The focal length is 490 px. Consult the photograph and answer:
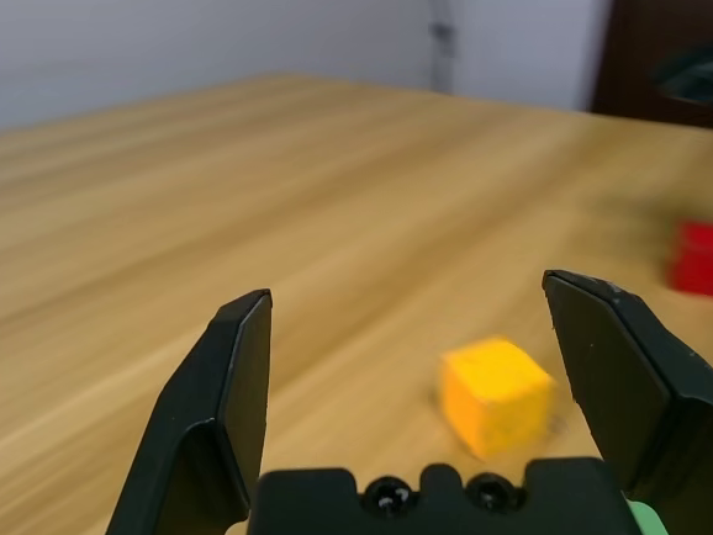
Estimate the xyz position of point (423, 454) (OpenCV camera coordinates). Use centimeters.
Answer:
(3.5, 9.9, 25.3)

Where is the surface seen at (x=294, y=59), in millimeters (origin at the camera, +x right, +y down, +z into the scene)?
(-158, -525, 1229)

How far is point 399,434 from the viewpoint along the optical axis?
266 millimetres

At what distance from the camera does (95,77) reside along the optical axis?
0.90 m

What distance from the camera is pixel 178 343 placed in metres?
0.34

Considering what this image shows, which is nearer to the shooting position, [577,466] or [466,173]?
[577,466]

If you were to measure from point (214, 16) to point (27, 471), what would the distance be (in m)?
1.03

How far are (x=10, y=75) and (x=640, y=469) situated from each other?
1031 millimetres

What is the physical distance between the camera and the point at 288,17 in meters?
1.18

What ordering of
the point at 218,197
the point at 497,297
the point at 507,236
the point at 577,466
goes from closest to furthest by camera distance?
the point at 577,466 → the point at 497,297 → the point at 507,236 → the point at 218,197

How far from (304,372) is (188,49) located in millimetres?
938

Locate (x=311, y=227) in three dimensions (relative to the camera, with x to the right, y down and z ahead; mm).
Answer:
(-46, -41, 499)

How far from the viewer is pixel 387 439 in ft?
0.86

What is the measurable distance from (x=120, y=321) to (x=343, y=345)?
173 mm

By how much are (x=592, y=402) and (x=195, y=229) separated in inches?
17.97

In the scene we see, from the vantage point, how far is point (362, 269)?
1.387ft

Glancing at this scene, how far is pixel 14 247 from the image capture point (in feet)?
1.51

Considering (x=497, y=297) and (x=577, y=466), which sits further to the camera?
(x=497, y=297)

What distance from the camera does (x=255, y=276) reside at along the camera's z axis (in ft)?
1.37

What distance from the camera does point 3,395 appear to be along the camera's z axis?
29.5cm

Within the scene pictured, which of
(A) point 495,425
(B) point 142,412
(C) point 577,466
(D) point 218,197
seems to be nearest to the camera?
(C) point 577,466

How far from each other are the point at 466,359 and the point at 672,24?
1.19m
